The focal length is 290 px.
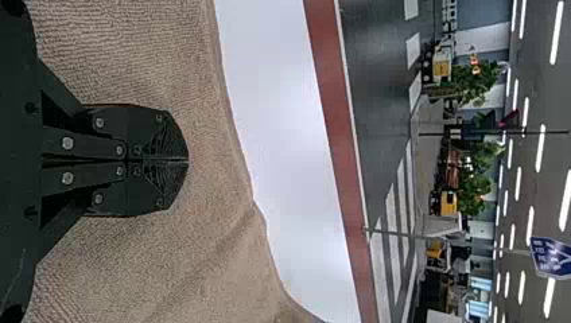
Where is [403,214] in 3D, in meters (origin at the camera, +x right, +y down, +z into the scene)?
(2.263, 1.046, 5.594)

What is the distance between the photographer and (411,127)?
6.240 metres

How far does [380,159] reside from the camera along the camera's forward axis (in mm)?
4122

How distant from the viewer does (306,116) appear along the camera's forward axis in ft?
1.309

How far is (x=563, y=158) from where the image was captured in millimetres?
5619

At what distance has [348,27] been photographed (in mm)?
2898

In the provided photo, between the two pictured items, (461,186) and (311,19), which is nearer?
(311,19)

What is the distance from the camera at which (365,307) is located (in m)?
3.602

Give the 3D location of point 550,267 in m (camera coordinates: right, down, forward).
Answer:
(2.184, 0.883, 2.388)

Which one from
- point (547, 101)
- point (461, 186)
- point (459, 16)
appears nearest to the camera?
point (547, 101)

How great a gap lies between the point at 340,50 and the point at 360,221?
1859mm

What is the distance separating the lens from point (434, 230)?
6.795 m

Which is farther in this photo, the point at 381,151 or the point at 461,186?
the point at 461,186

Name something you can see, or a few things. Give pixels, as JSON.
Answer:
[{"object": "towel", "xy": [121, 268]}]

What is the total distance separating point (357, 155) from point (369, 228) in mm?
914

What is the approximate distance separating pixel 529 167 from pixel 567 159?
2799mm

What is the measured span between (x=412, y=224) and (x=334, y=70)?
16.942ft

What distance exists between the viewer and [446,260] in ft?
25.548
